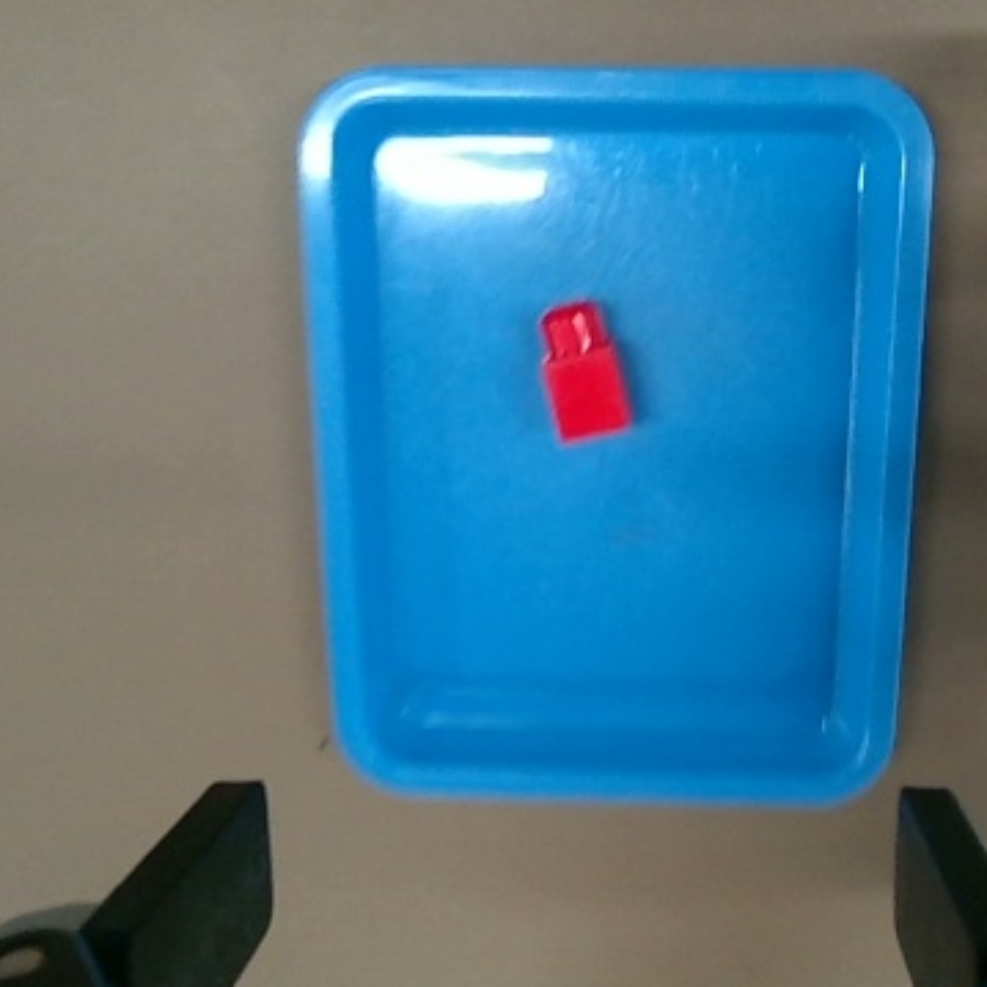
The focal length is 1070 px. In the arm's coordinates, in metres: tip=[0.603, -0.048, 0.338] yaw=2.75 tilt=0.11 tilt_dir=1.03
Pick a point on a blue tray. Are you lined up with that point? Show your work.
Blue tray: pixel (650, 611)
Where the gripper would land: (638, 438)
Offset right in the picture ~ 0.003 m
Offset up in the picture ~ -0.086 m
Picture right, in the arm's axes = (cos(yaw), sin(yaw)) = (cos(2.75), sin(2.75)) = (-0.924, 0.382)
Picture up, in the arm's axes = (-sin(yaw), cos(yaw)) = (-0.382, -0.924)
Move = offset right * picture right + offset up * picture up = 0.003 * (-0.924, 0.382) + (-0.086) * (-0.382, -0.924) = (0.030, 0.081) m
Target = tip + move = (0.603, -0.048) + (0.030, 0.081) = (0.633, 0.033) m
Length of the move = sqrt(0.030**2 + 0.081**2) = 0.086 m
Lined up (within 0.02 m)? 0.086 >= 0.02, so no
